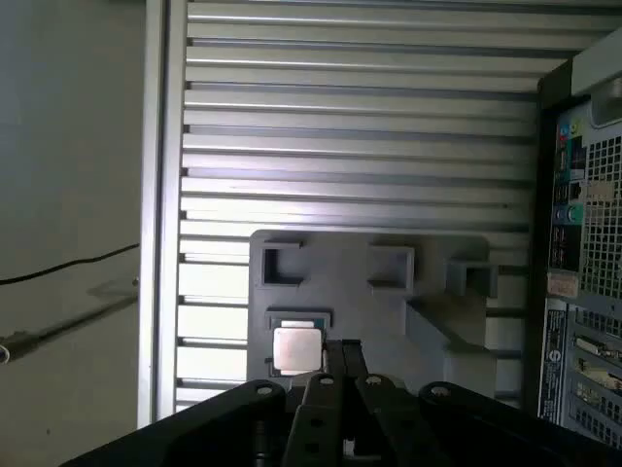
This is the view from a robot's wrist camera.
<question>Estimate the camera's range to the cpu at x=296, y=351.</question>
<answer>Maybe 33.7 cm.</answer>
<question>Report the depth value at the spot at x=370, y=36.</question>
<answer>The depth is 34.7 cm.</answer>
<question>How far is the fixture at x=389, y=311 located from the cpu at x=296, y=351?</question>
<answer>Roughly 9.1 cm.</answer>
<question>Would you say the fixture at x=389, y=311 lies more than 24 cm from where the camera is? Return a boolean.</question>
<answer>True</answer>
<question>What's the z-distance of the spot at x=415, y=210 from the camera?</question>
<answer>I'd estimate 35.3 cm.</answer>
